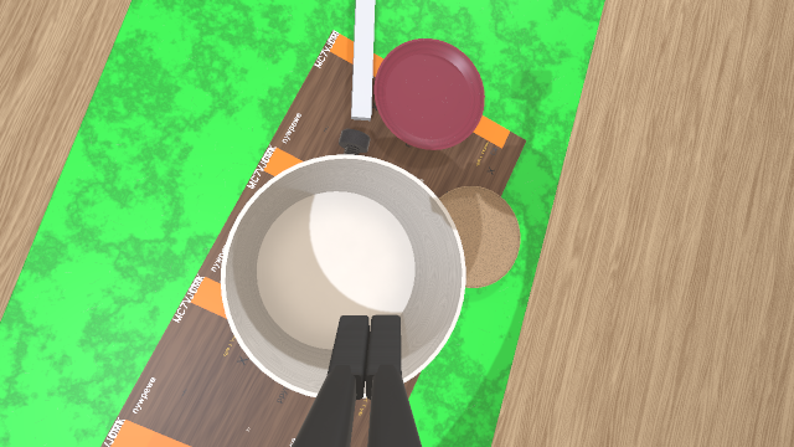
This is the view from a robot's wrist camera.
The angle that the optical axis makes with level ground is 78 degrees.
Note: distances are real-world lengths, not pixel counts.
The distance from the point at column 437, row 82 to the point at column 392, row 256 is 24.7 cm.
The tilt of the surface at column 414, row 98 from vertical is 90 degrees.
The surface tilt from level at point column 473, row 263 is 0 degrees.
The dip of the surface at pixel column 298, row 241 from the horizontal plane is 0 degrees.
